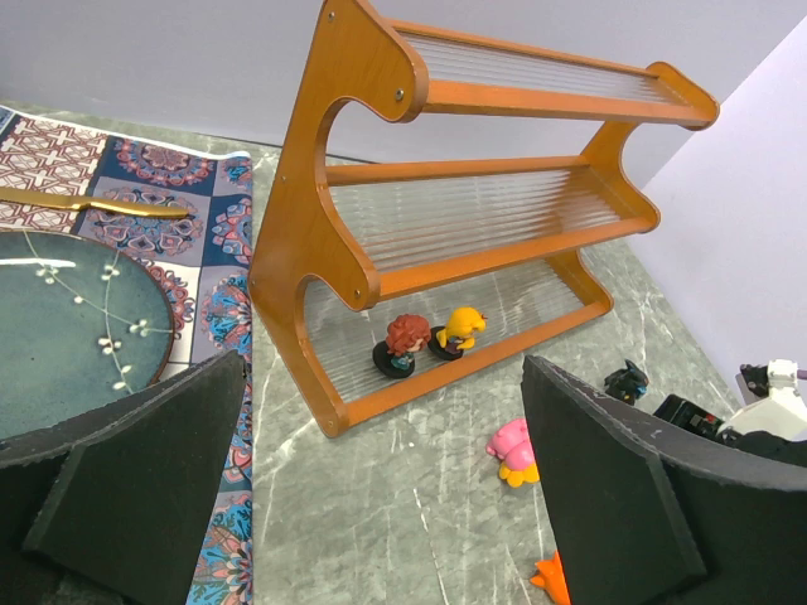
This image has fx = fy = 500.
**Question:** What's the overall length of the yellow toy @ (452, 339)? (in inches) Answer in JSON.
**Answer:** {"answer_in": 2.6}

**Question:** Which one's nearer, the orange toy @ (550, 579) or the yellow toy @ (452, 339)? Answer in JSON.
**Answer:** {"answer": "orange toy"}

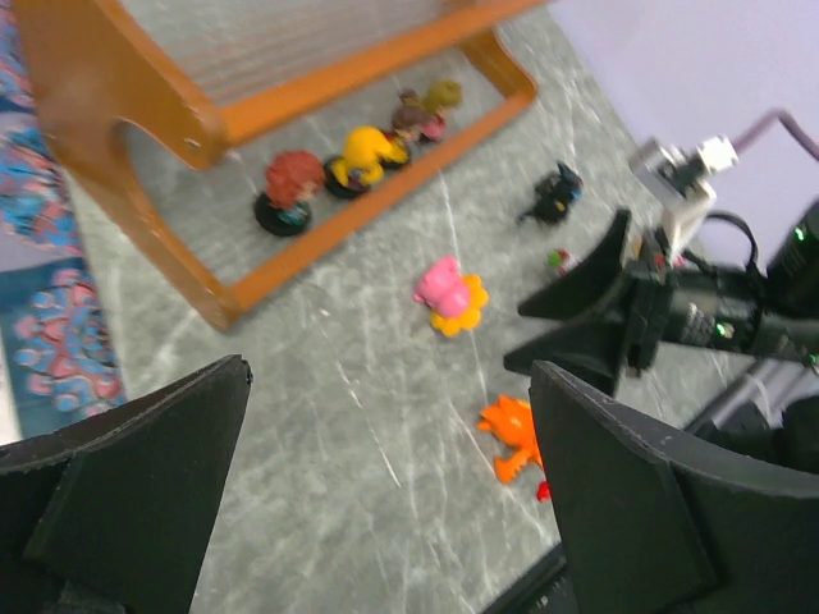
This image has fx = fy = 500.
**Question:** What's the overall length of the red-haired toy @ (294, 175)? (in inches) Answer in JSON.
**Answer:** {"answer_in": 2.7}

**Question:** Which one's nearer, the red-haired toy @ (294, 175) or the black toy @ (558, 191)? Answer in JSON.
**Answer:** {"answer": "red-haired toy"}

